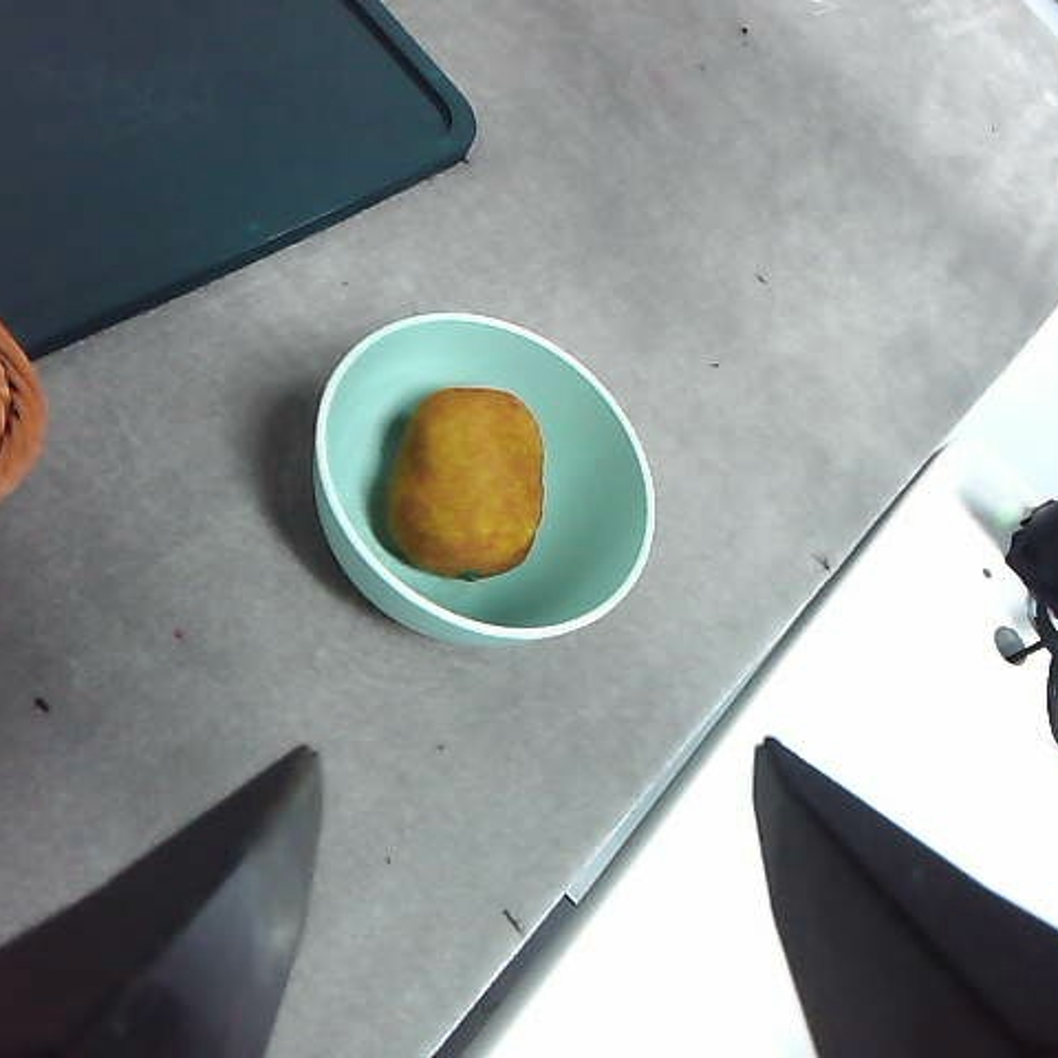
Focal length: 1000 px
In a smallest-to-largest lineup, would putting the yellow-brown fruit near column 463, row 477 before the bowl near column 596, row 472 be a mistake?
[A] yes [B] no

B

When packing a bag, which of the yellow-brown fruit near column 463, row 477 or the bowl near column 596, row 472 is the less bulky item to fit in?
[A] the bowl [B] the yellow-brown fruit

B

